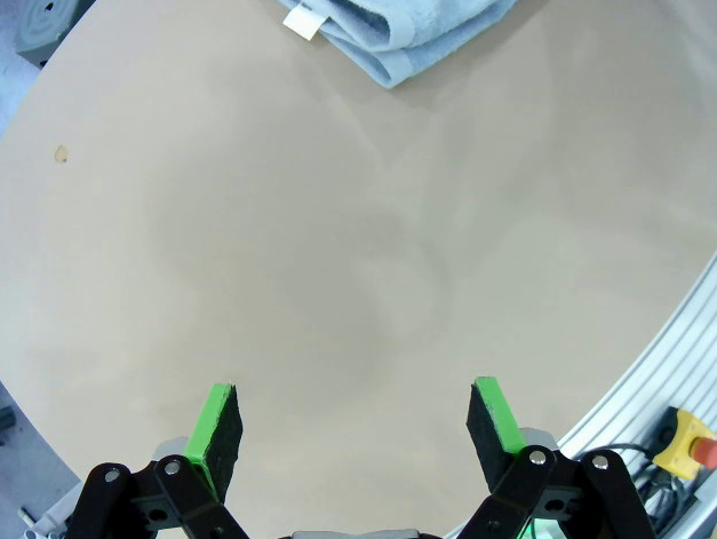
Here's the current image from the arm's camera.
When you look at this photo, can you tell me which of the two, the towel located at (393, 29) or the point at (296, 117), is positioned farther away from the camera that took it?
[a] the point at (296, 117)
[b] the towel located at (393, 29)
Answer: [a]
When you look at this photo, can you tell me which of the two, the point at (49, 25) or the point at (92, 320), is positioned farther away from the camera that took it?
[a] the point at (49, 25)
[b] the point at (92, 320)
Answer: [a]
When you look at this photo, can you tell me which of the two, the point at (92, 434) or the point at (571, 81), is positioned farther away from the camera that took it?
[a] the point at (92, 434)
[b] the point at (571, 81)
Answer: [a]
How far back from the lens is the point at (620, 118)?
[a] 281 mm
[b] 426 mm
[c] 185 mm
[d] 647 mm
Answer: [a]
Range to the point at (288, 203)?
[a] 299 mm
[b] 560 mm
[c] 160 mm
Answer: [a]
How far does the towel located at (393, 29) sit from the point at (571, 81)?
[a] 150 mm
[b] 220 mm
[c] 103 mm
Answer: [a]
